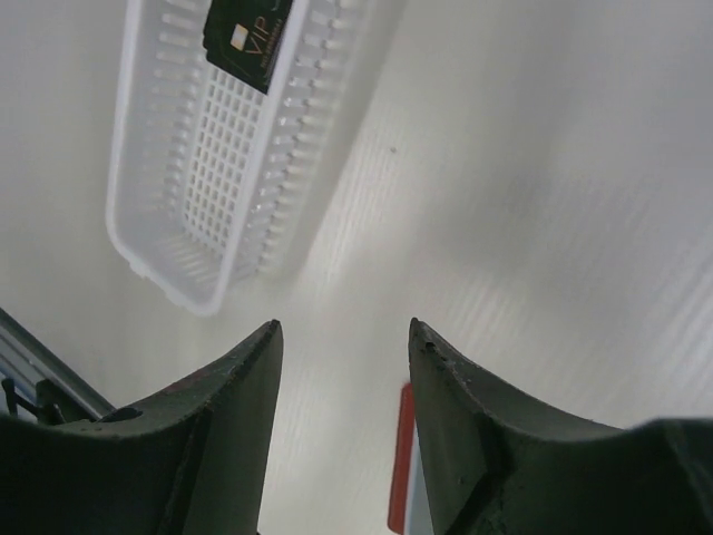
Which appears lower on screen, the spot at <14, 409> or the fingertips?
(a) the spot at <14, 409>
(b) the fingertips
a
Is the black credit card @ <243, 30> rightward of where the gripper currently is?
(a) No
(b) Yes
a
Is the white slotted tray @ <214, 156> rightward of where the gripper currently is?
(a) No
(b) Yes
a
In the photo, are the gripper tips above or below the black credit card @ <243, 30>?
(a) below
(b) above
a
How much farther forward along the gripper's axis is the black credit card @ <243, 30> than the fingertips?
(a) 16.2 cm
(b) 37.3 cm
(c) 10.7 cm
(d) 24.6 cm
a
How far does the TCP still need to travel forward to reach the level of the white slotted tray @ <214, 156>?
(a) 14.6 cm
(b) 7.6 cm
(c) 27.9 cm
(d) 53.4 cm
a
